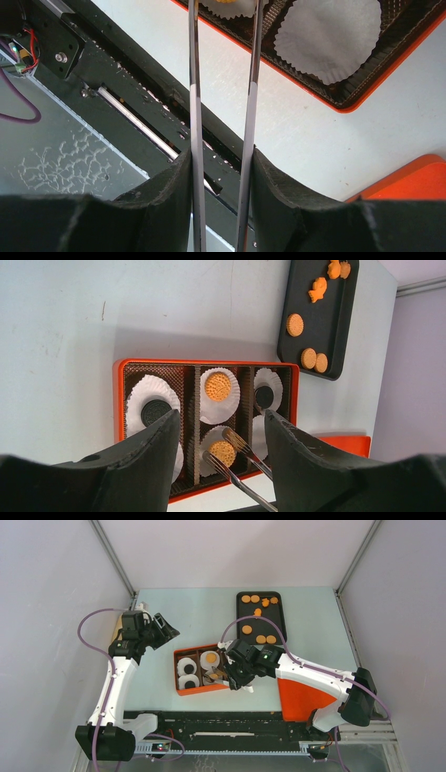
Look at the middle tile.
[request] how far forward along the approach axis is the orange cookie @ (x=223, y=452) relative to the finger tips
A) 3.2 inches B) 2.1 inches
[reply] A)
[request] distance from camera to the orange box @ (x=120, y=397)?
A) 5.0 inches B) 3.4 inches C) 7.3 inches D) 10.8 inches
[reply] D)
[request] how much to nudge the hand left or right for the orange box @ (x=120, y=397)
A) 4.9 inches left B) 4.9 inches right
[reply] A)
